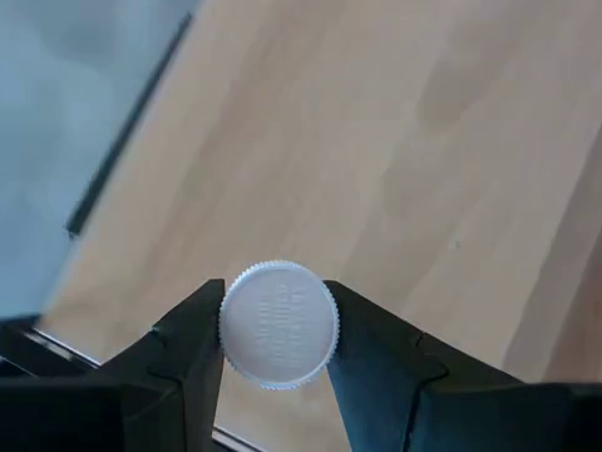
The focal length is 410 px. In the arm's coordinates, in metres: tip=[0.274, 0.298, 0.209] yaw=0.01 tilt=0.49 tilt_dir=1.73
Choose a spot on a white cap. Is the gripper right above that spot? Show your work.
White cap: pixel (280, 322)
Spot straight below the gripper: (279, 300)
Error right in the picture ≈ 0.000 m
Error up in the picture ≈ -0.003 m
Picture right, in the arm's axes = (cos(yaw), sin(yaw)) = (cos(0.01), sin(0.01)) = (1.000, 0.010)
Picture up, in the arm's axes = (-sin(yaw), cos(yaw)) = (-0.010, 1.000)
Move = error right × picture right + error up × picture up = 0.000 × (1.000, 0.010) + (-0.003) × (-0.010, 1.000) = (0.000, -0.003) m
Goal = tip + move = (0.274, 0.298) + (0.000, -0.003) = (0.274, 0.295) m
Length of the move = √(0.000² + (-0.003)²) = 0.003 m
Lined up (within 0.02 m)? 0.003 < 0.02, so yes
